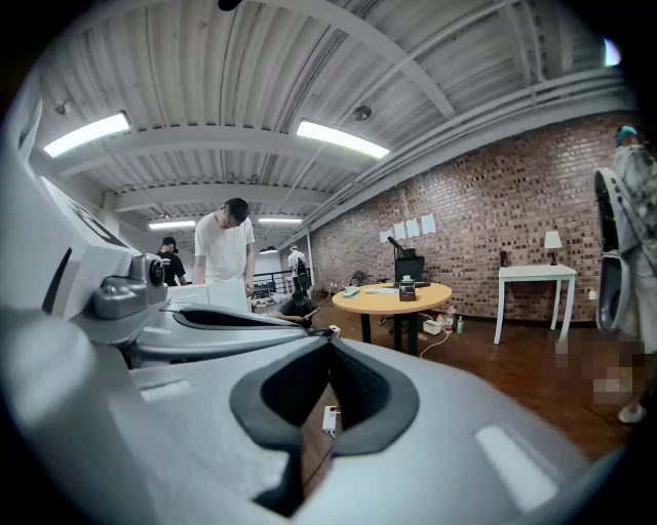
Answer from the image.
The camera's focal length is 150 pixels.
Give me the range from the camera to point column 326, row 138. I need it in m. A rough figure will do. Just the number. 1.4
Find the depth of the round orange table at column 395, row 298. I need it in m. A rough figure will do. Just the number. 1.0
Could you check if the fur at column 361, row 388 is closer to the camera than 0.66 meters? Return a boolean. fur not visible
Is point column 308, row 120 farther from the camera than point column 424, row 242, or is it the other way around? point column 424, row 242
